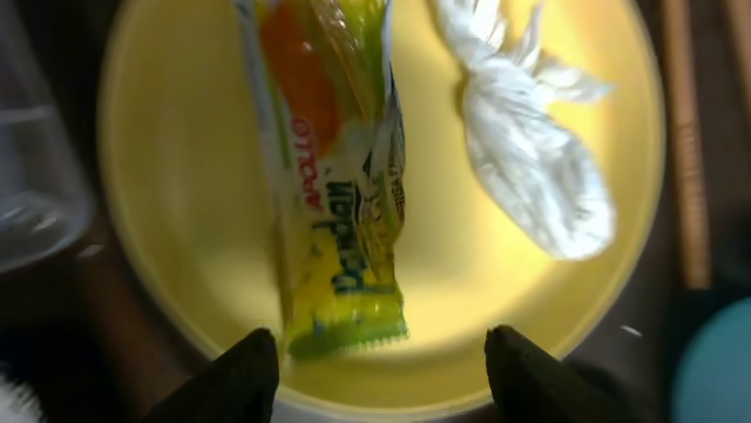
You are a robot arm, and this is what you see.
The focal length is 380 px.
The TCP reaches the green-and-orange snack wrapper at (x=335, y=201) after a tool-frame translation of 1.4 cm to the left, 1.8 cm up and 4.8 cm forward.
To line up with the round pale-yellow plate at (x=164, y=223), the gripper must shift left.
For the TCP to aim directly at the crumpled white tissue at (x=529, y=165), the required in-plane correction is 5.1 cm to the right and 3.0 cm up.
Along where the gripper points, the separation between its tips and the crumpled white tissue at (x=529, y=165) is 5.1 cm.
Along where the gripper points, the separation between its tips and the round pale-yellow plate at (x=164, y=223) is 3.2 cm.
In the wrist camera frame, the gripper points at the round pale-yellow plate at (x=164, y=223) by going up.
